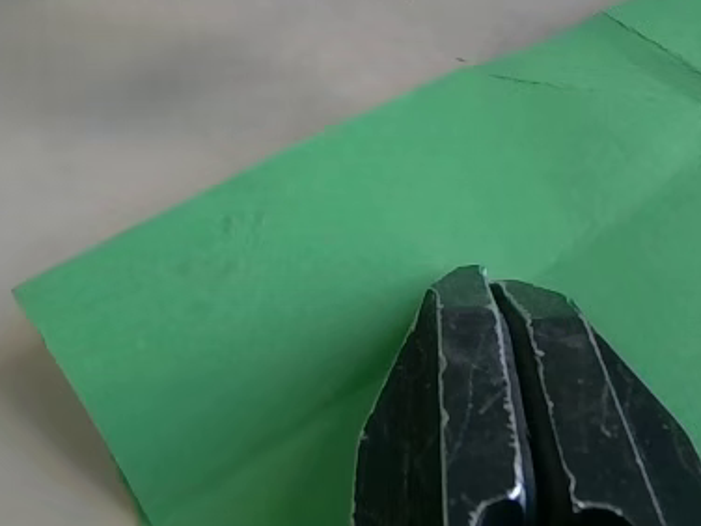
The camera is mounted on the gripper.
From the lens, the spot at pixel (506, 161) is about 12 cm away.
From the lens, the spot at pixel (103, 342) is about 10 cm away.
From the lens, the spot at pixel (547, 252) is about 11 cm away.
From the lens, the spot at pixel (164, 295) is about 11 cm away.
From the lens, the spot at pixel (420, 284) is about 11 cm away.
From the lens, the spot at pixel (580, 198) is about 12 cm away.
